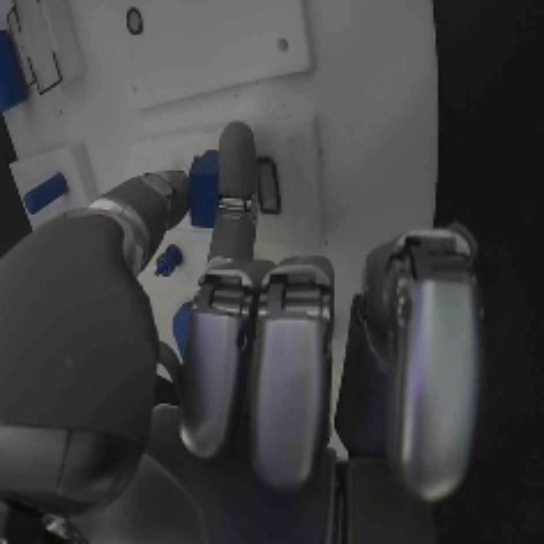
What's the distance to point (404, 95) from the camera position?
The depth of point (404, 95) is 5 in.
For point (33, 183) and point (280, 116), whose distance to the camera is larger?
In this photo, of point (33, 183) and point (280, 116), the more distant one is point (33, 183).
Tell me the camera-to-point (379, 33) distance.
Point (379, 33) sits 4 in from the camera.
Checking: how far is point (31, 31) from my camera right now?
The distance from the camera to point (31, 31) is 6 in.
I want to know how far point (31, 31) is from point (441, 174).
Taking depth into account, point (31, 31) and point (441, 174) are 10 in apart.
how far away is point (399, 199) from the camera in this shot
Point (399, 199) has a depth from the camera of 5 in.
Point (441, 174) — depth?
Point (441, 174) lies at roughly 5 in from the camera.
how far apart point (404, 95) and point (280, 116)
Measured point to point, point (404, 95) and point (280, 116) are 2 in apart.
